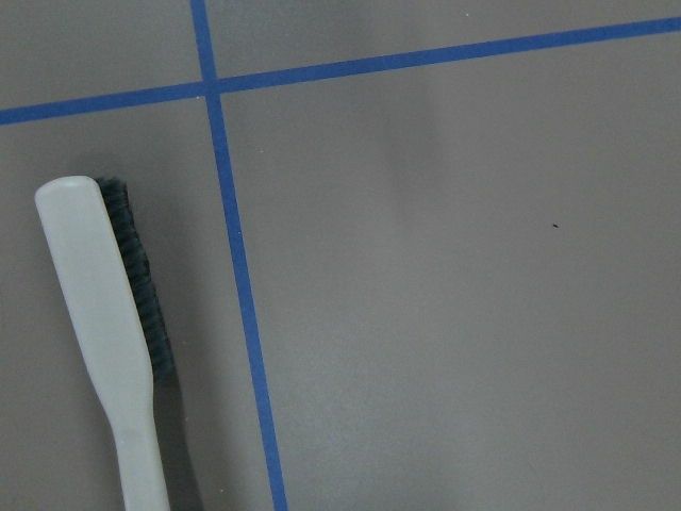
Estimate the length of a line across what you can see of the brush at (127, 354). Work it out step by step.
Real size ≈ 18.9 cm
Edges: (75, 175), (163, 474)
Apparent size = √((163 − 75)² + (474 − 175)²) = 312 px
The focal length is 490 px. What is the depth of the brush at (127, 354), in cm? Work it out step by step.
Distance = focal length × real size ÷ apparent size = 490 × 18.9 ÷ 312 = 29.7 cm
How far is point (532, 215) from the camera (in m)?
0.363
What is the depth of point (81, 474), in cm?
35.6
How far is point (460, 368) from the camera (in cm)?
36.8
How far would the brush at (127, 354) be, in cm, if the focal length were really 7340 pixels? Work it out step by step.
Distance = focal length × real size ÷ apparent size = 7340 × 18.9 ÷ 312 = 444.6 cm
